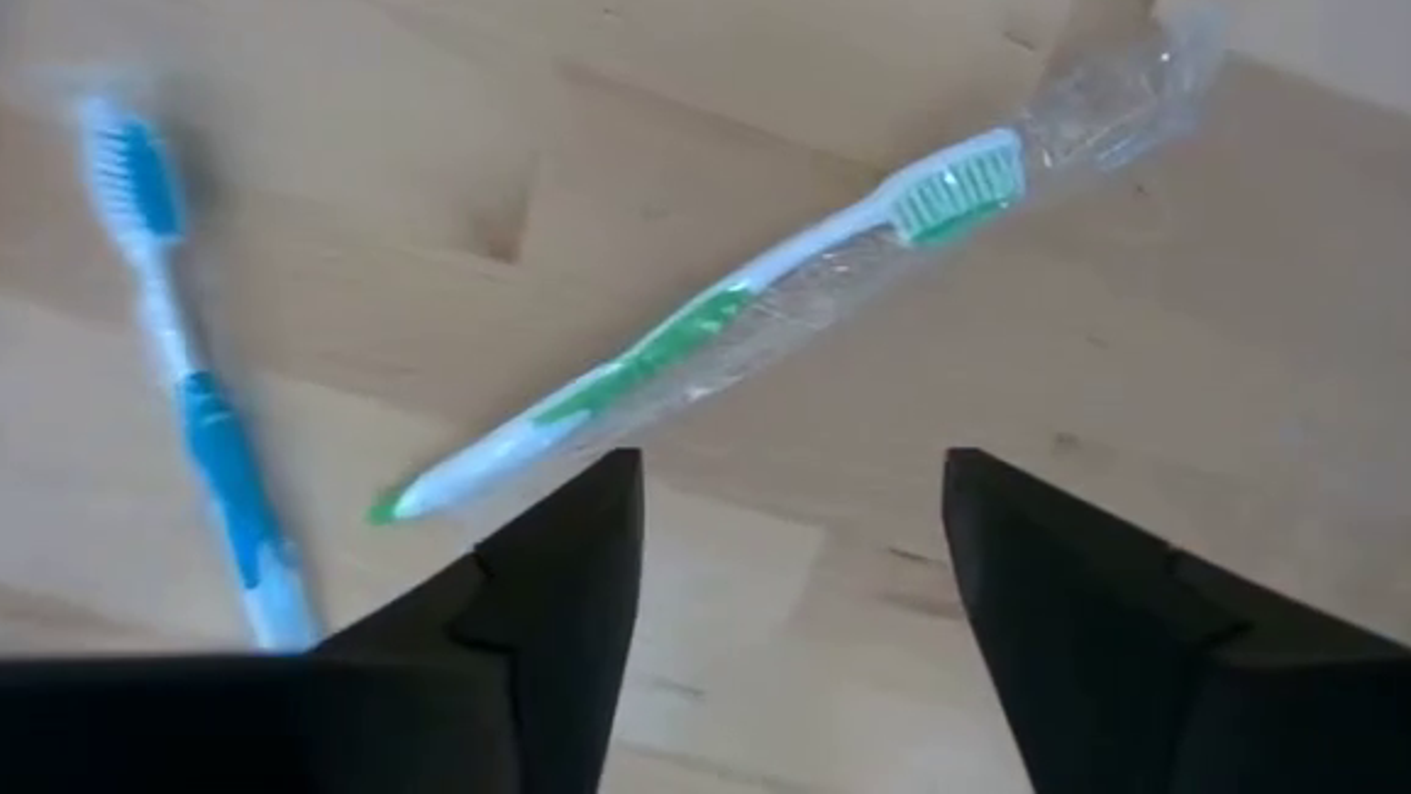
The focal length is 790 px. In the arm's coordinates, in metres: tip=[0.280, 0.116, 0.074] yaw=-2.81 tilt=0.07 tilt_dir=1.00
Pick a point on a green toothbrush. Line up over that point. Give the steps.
Green toothbrush: at (733, 331)
Spot straight below the gripper: (792, 288)
Offset right in the picture ≈ -0.013 m
Offset up in the picture ≈ -0.011 m
Picture right, in the arm's axes = (cos(yaw), sin(yaw)) = (cos(-2.81), sin(-2.81)) = (-0.946, -0.326)
Picture up, in the arm's axes = (-sin(yaw), cos(yaw)) = (0.326, -0.946)
Move = offset right × picture right + offset up × picture up = -0.013 × (-0.946, -0.326) + (-0.011) × (0.326, -0.946) = (0.009, 0.015) m
New position = tip + move = (0.280, 0.116) + (0.009, 0.015) = (0.289, 0.131) m
Distance to move = √(0.009² + 0.015²) = 0.017 m
Already lined up (within 0.02 m)? 0.017 < 0.02, so yes
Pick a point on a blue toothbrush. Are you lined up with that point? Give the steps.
Blue toothbrush: at (198, 379)
Spot straight below the gripper: (792, 288)
Offset right in the picture ≈ -0.145 m
Offset up in the picture ≈ -0.024 m
Picture right, in the arm's axes = (cos(yaw), sin(yaw)) = (cos(-2.81), sin(-2.81)) = (-0.946, -0.326)
Picture up, in the arm's axes = (-sin(yaw), cos(yaw)) = (0.326, -0.946)
Move = offset right × picture right + offset up × picture up = -0.145 × (-0.946, -0.326) + (-0.024) × (0.326, -0.946) = (0.129, 0.070) m
New position = tip + move = (0.280, 0.116) + (0.129, 0.070) = (0.409, 0.186) m
Distance to move = √(0.129² + 0.070²) = 0.147 m
Lined up (within 0.02 m)? 0.147 ≥ 0.02, so no
